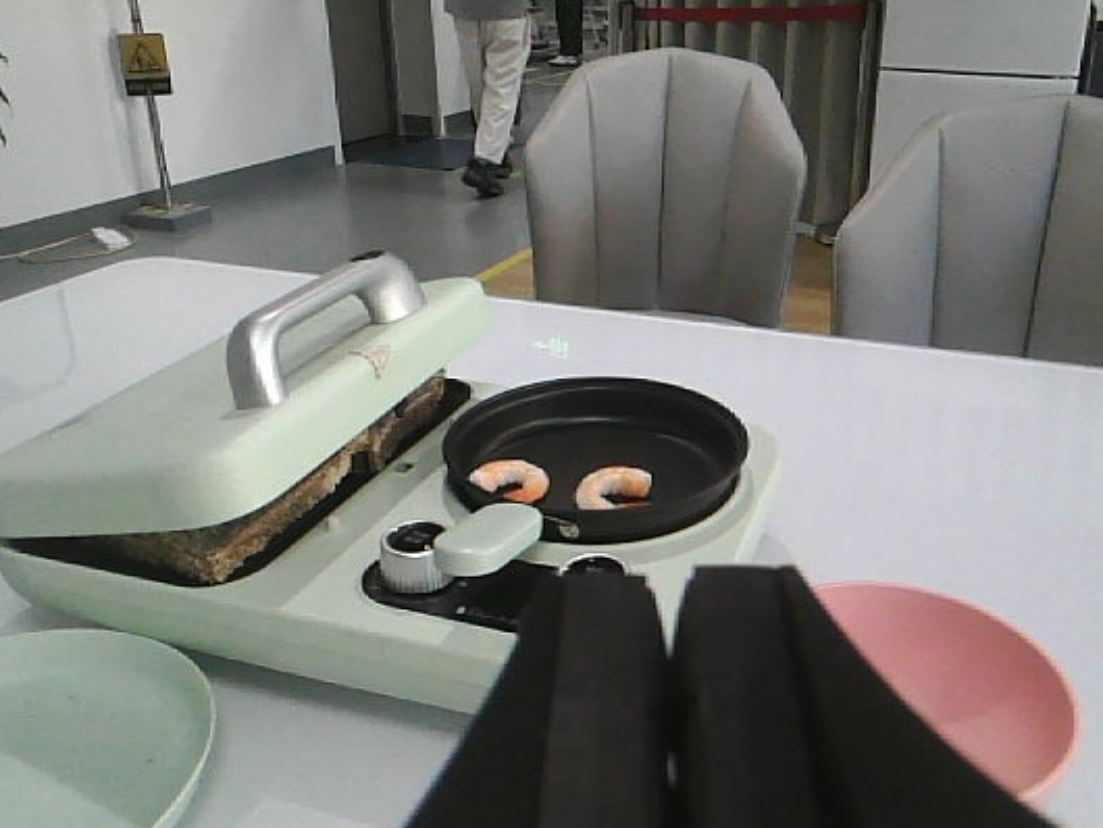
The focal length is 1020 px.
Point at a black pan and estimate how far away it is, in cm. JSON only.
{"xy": [579, 425], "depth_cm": 61.7}
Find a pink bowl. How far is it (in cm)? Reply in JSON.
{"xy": [964, 668], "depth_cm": 43.2}
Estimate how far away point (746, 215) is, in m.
1.778
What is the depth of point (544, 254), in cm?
181.0
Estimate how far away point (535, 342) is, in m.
0.910
